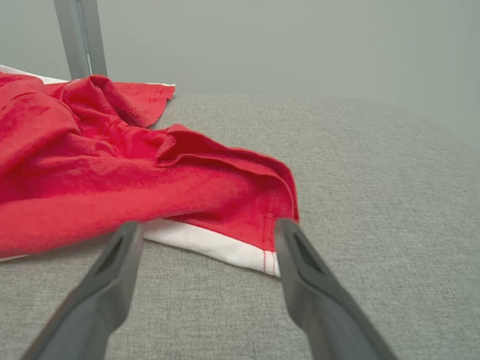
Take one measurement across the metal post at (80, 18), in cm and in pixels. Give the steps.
True size ≈ 7.5 cm
Opposite edges: (57, 22), (98, 16)
Size in pixels = √((98 - 57)² + (22 - 16)²) = 41 px
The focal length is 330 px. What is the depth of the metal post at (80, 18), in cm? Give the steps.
Distance from the camera = focal length · true size / size in pixels = 330 · 7.5 / 41 = 60.4 cm
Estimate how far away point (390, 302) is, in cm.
17.8
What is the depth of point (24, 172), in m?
0.201
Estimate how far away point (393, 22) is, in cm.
60.4
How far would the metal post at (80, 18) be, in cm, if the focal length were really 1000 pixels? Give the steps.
Distance from the camera = focal length · true size / size in pixels = 1000 · 7.5 / 41 = 182.9 cm
